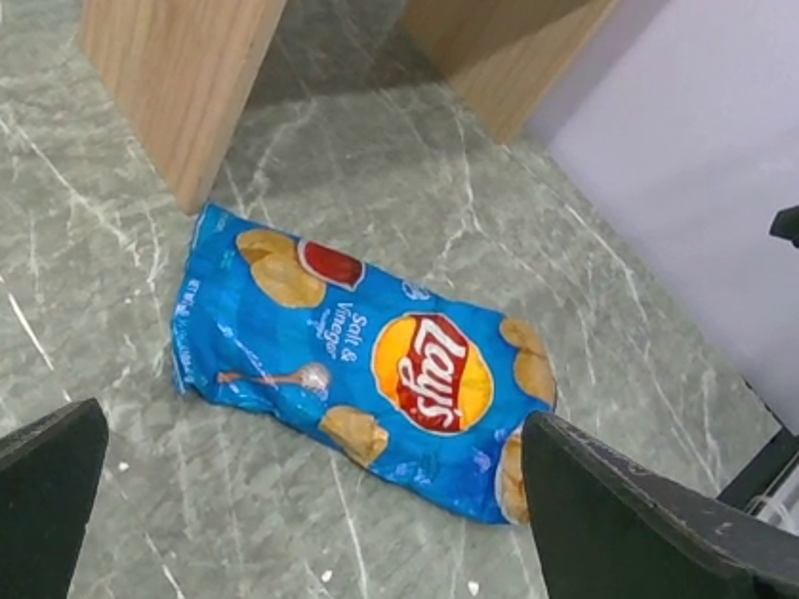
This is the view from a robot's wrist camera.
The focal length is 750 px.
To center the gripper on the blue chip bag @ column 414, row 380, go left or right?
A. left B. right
B

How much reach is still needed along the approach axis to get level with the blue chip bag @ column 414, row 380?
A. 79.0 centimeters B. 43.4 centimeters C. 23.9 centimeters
C

